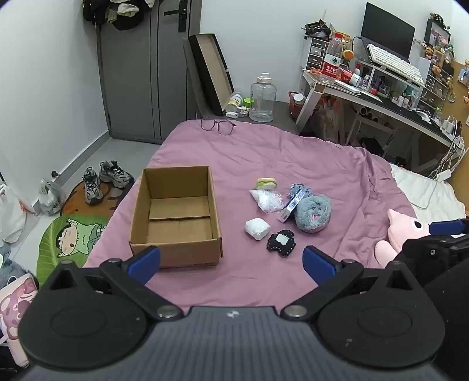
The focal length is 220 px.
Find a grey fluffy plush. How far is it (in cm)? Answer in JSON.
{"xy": [313, 214], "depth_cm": 45.6}
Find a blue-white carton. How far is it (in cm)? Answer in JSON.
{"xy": [292, 205], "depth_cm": 47.1}
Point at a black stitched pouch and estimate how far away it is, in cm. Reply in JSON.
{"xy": [280, 242], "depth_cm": 44.1}
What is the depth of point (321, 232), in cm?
47.7
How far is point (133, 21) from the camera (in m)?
0.910
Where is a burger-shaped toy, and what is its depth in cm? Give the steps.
Position in the image: (266, 183)
Edge pixels: (256, 183), (276, 184)
Apparent size = sqrt((276 - 256)^2 + (184 - 183)^2) = 20 px
Actual size ≈ 5.3 cm
Depth = focal length * actual size / apparent size = 220 * 5.3 / 20 = 58.3 cm
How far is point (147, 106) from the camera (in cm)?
140.1
